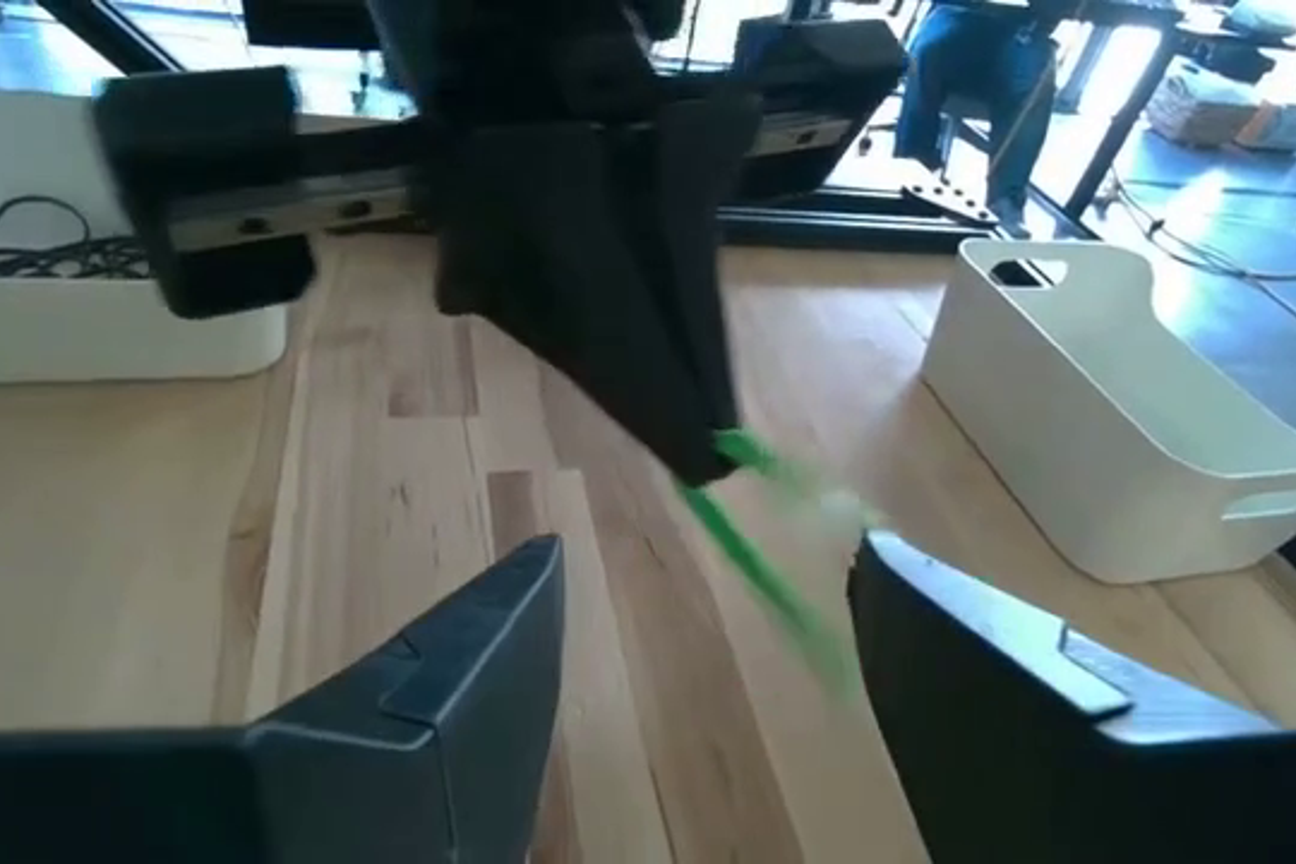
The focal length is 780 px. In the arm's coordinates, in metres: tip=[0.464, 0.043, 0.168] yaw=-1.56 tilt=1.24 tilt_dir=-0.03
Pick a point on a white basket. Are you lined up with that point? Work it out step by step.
White basket: pixel (1160, 471)
Going straight down, the gripper lands: below the picture
Gap right in the picture ≈ 0.224 m
Gap up in the picture ≈ 0.170 m
Picture right, in the arm's axes = (cos(yaw), sin(yaw)) = (cos(-1.56), sin(-1.56)) = (0.011, -1.000)
Picture up, in the arm's axes = (-sin(yaw), cos(yaw)) = (1.000, 0.011)
Move = gap right × picture right + gap up × picture up = 0.224 × (0.011, -1.000) + 0.170 × (1.000, 0.011) = (0.172, -0.222) m
Target = tip + move = (0.464, 0.043) + (0.172, -0.222) = (0.636, -0.179) m
Distance to move = √(0.172² + (-0.222)²) = 0.281 m
Lined up (within 0.02 m)? 0.281 ≥ 0.02, so no
